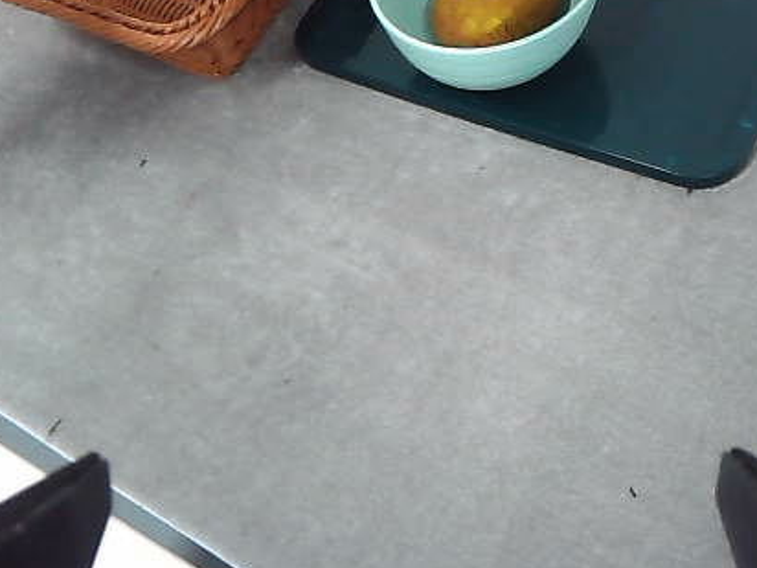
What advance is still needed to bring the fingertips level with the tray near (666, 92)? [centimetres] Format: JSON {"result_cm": 32.7}
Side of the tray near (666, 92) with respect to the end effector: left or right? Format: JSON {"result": "right"}
